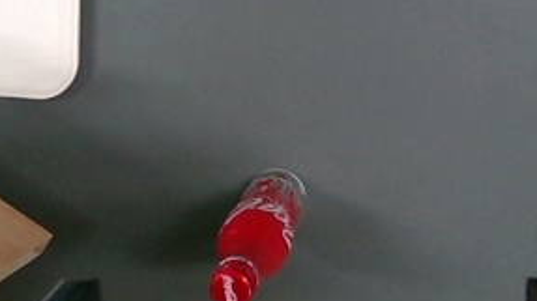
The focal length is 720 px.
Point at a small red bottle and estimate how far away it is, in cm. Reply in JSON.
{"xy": [255, 242], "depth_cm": 49.0}
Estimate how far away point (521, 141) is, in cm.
61.7
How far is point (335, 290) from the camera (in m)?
0.637
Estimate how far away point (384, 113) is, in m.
0.619
